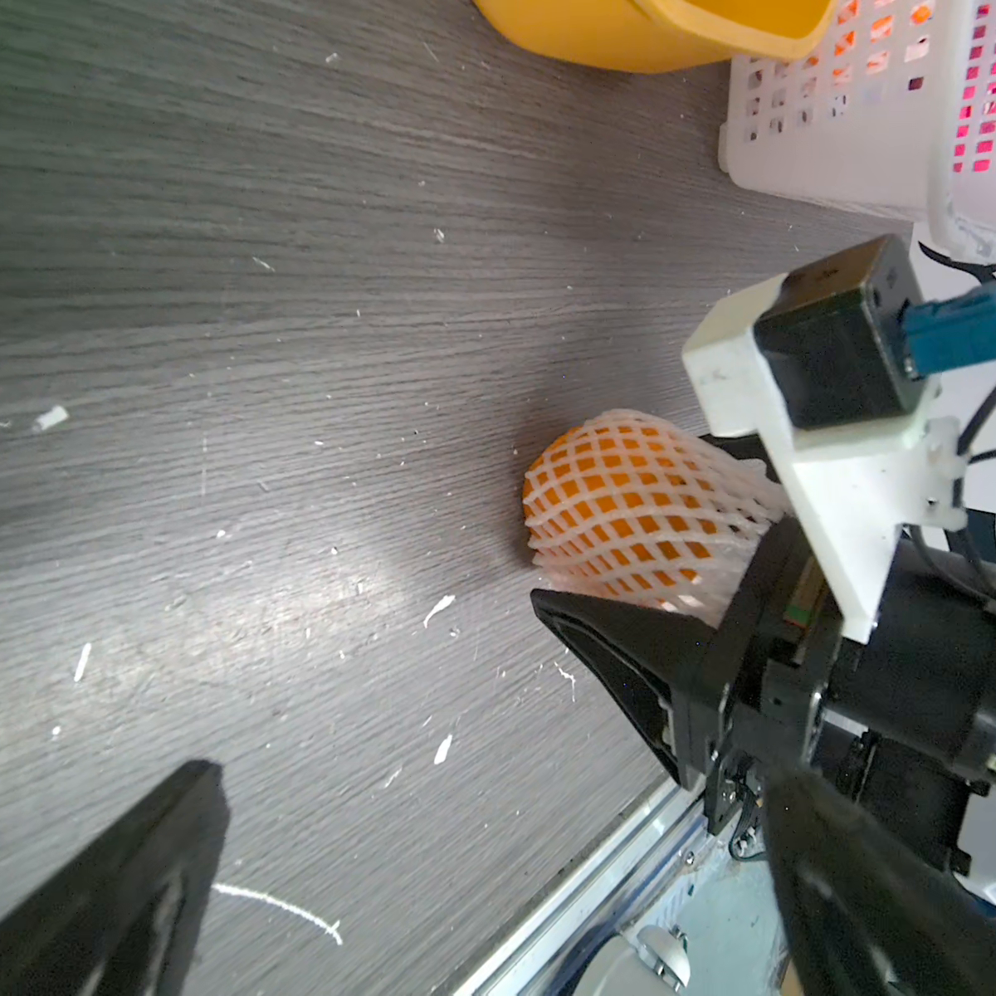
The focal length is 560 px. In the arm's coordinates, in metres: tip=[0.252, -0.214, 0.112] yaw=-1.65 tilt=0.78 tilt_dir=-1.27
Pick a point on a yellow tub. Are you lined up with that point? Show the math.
Yellow tub: at (638, 36)
Going straight down, the gripper lands at: (260, 612)
Gap right in the image ≈ 0.105 m
Gap up in the image ≈ 0.155 m
Image right, in the arm's axes = (cos(yaw), sin(yaw)) = (cos(-1.65), sin(-1.65)) = (-0.079, -0.997)
Image up, in the arm's axes = (-sin(yaw), cos(yaw)) = (0.997, -0.079)
Move = gap right × image right + gap up × image up = 0.105 × (-0.079, -0.997) + 0.155 × (0.997, -0.079) = (0.146, -0.117) m
Target = tip + move = (0.252, -0.214) + (0.146, -0.117) = (0.398, -0.331) m
Distance to move = √(0.146² + (-0.117)²) = 0.187 m
Lined up (within 0.02 m)? 0.187 ≥ 0.02, so no
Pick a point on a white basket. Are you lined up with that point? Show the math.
White basket: at (909, 122)
Going straight down, the gripper lands at: (260, 612)
Gap right in the image ≈ 0.218 m
Gap up in the image ≈ 0.148 m
Image right, in the arm's axes = (cos(yaw), sin(yaw)) = (cos(-1.65), sin(-1.65)) = (-0.079, -0.997)
Image up, in the arm's axes = (-sin(yaw), cos(yaw)) = (0.997, -0.079)
Move = gap right × image right + gap up × image up = 0.218 × (-0.079, -0.997) + 0.148 × (0.997, -0.079) = (0.130, -0.229) m
Target = tip + move = (0.252, -0.214) + (0.130, -0.229) = (0.382, -0.443) m
Distance to move = √(0.130² + (-0.229)²) = 0.263 m
Lined up (within 0.02 m)? 0.263 ≥ 0.02, so no
